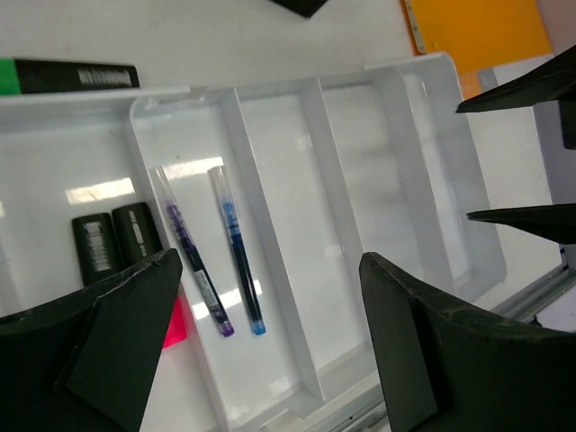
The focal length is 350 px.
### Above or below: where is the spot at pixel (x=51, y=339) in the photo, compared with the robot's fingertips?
In the photo, the spot at pixel (x=51, y=339) is below the robot's fingertips.

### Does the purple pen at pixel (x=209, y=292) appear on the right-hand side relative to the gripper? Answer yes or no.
No.

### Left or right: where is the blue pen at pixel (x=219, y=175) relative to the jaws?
In this image, the blue pen at pixel (x=219, y=175) sits on the gripper's left.

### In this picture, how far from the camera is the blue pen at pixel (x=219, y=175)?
Measured from the camera, the blue pen at pixel (x=219, y=175) is 0.291 metres away.

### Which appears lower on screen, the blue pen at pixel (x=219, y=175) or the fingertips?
The fingertips are lower in the frame.

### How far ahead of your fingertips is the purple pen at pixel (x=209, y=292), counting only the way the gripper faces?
Depth-wise, along the approach, the purple pen at pixel (x=209, y=292) lies in front of the fingers by 0.047 metres.

